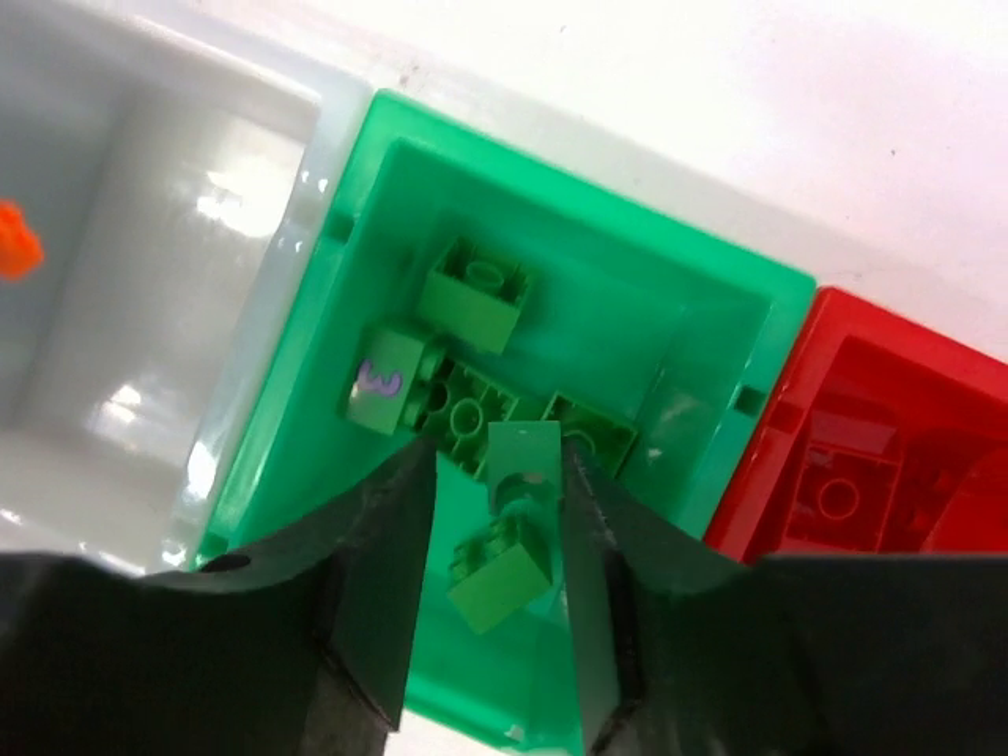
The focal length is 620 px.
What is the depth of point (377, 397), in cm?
19.0
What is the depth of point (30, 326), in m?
0.224
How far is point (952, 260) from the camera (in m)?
0.229
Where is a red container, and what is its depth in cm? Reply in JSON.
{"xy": [876, 455], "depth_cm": 19.1}
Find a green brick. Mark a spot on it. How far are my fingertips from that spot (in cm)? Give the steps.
Where the fingertips would meet: pixel (494, 451), depth ≈ 14.9 cm
Green brick: pixel (474, 295), depth ≈ 19.5 cm
Forward = object depth − fingertip depth = 19.5 − 14.9 = 4.6 cm
Right of the fingertips ≈ -0.8 cm
Down from the fingertips ≈ -4.4 cm
Total distance = √(forward² + right² + down²) = √(4.6² + (-0.8)² + (-4.4)²) = 6.4 cm
